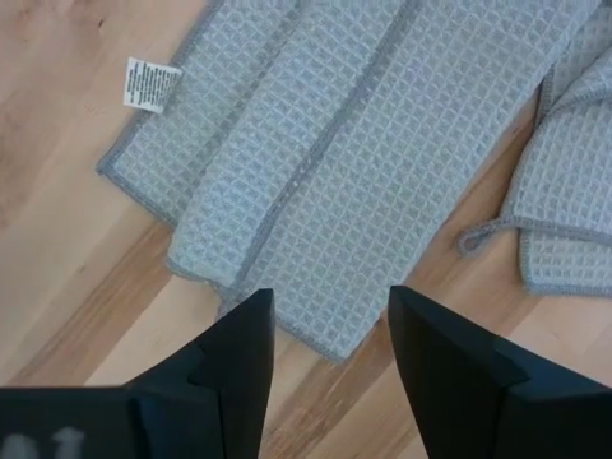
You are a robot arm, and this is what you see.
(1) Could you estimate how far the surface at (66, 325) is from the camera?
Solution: Around 22.9 cm.
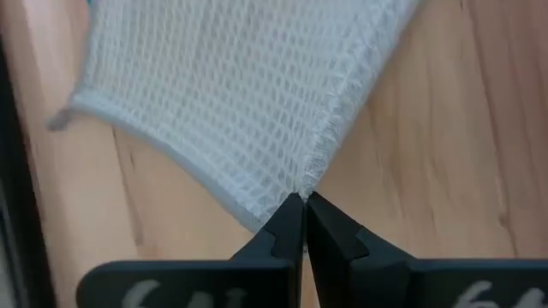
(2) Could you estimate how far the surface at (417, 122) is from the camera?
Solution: Around 13.9 cm.
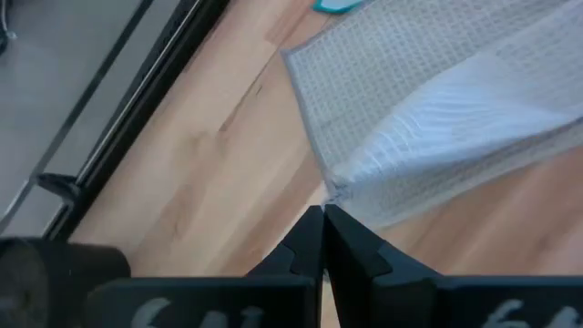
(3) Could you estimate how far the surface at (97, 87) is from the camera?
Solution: Around 165.5 cm.
